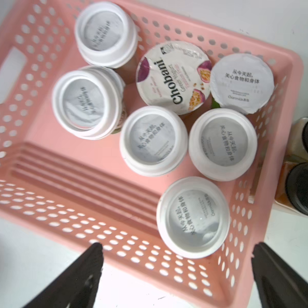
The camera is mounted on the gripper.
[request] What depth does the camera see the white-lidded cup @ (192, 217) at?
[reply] The camera sees the white-lidded cup @ (192, 217) at a depth of 0.164m.
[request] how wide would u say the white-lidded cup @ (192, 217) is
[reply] Width-wise, the white-lidded cup @ (192, 217) comes in at 0.067m.
